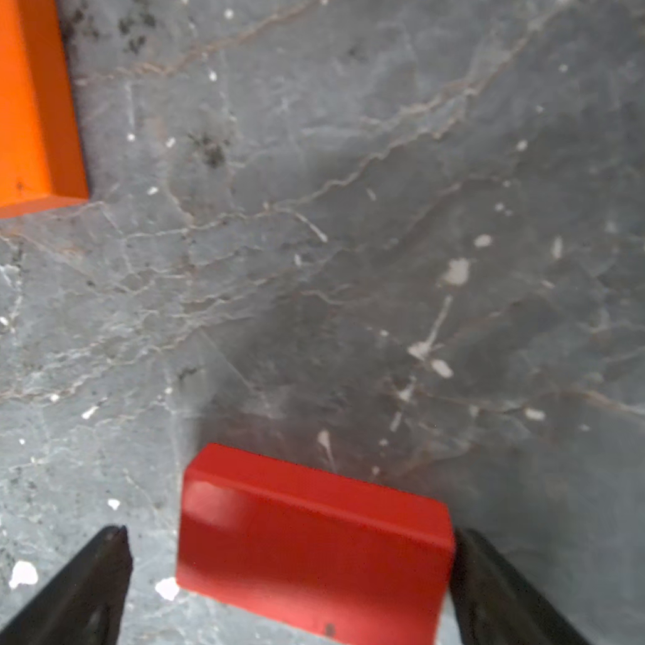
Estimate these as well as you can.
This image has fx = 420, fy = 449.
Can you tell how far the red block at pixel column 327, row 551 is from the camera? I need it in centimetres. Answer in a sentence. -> Looking through the camera, the red block at pixel column 327, row 551 is about 9 centimetres away.
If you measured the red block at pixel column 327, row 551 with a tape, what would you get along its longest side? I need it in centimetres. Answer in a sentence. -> The physical length of the red block at pixel column 327, row 551 comes to roughly 6 centimetres.
